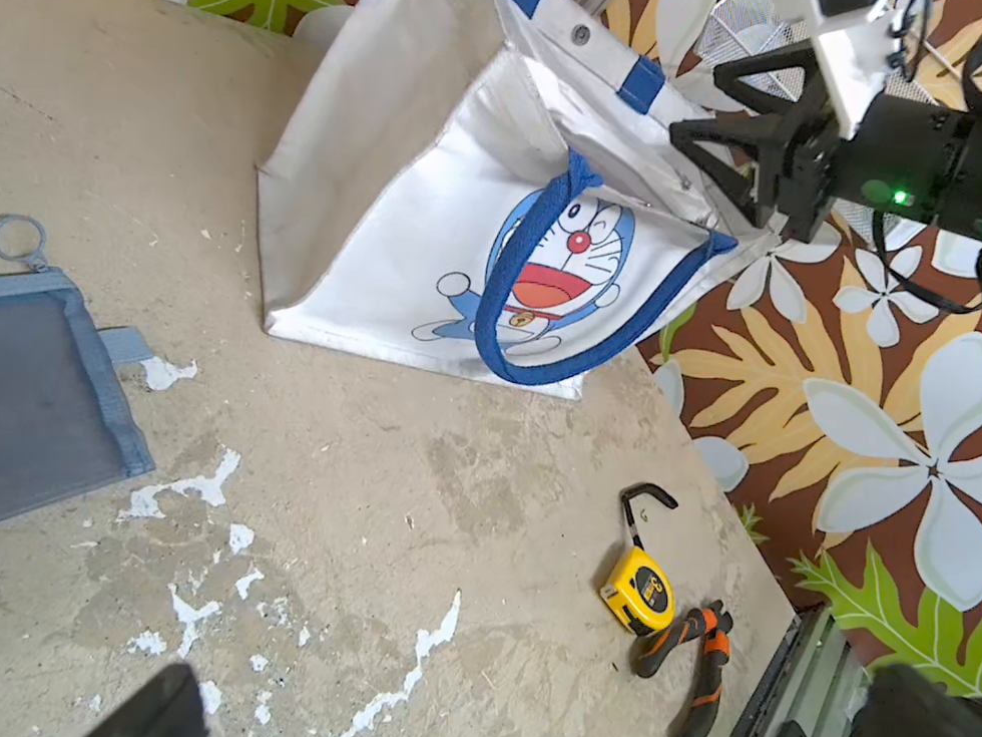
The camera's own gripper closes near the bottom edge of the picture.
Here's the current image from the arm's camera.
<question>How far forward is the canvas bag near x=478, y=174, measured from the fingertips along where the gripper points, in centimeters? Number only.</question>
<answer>32.8</answer>
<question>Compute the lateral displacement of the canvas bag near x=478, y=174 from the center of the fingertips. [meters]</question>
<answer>left: 0.035</answer>
